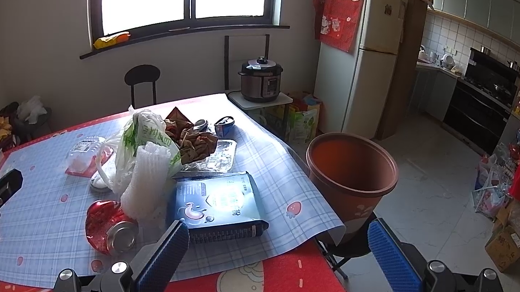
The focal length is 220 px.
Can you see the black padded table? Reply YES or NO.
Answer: NO
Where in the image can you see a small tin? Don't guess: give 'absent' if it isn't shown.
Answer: (224, 125)
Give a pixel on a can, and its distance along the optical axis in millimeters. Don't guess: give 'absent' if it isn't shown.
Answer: (111, 228), 247 millimetres
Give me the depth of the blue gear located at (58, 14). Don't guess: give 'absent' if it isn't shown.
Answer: absent
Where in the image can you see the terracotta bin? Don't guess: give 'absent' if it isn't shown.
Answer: (352, 177)
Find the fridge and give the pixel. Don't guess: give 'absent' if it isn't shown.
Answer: (361, 62)
